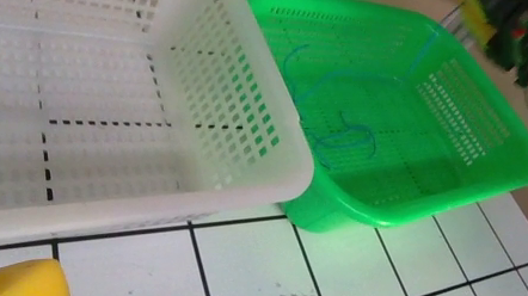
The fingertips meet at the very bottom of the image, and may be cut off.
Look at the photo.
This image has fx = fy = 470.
Only counting the approach direction, the white basket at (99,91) is forward of the fingertip plane by 30 centimeters.
Taken left-right from the claw, the white basket is located 17 centimeters to the left.
